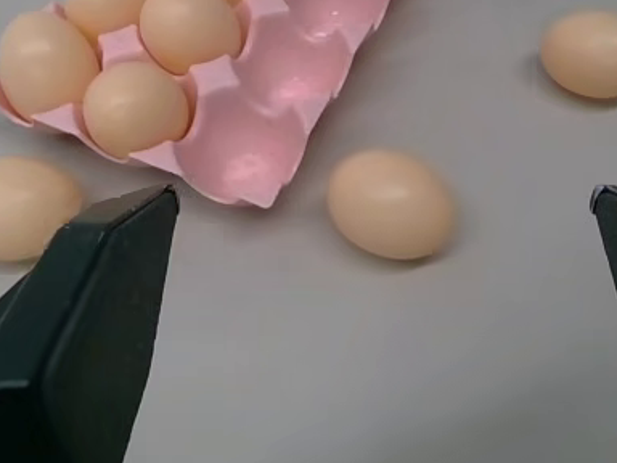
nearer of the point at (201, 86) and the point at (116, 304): point at (116, 304)
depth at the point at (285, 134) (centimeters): 24.1
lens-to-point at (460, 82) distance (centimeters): 28.1
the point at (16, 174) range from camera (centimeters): 22.0
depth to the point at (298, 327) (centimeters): 21.5
